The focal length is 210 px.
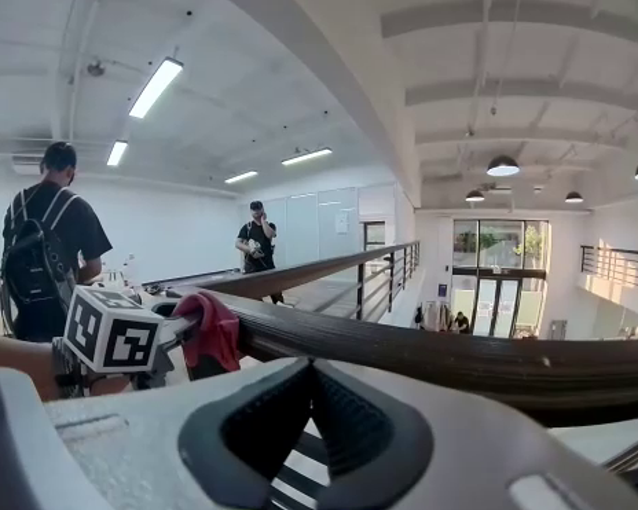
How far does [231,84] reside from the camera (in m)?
2.696

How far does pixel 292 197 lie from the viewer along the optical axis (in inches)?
226.42

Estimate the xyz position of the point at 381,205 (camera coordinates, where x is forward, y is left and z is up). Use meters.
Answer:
(5.296, -1.647, 1.305)

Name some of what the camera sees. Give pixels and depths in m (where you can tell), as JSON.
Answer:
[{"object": "cloth", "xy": [209, 329], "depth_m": 0.287}, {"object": "handrail", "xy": [498, 374]}]

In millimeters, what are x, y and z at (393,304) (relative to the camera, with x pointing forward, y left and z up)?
(3008, -1138, -746)

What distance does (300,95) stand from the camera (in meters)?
3.193

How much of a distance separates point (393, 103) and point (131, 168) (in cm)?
569.2

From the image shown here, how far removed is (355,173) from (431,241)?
385.5 cm

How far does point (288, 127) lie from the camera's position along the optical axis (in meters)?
4.231

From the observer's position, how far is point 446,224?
6.540 meters

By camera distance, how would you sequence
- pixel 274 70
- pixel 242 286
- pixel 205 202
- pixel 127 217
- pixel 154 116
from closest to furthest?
pixel 242 286 → pixel 274 70 → pixel 154 116 → pixel 127 217 → pixel 205 202

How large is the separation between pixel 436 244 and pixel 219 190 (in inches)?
292.16

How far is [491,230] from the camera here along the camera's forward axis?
5.887m

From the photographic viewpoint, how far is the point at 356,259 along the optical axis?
1459 mm

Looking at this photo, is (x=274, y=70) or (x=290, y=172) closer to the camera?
(x=274, y=70)

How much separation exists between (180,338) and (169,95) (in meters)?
4.381

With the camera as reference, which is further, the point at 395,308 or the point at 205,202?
the point at 205,202

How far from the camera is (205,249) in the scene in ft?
19.698
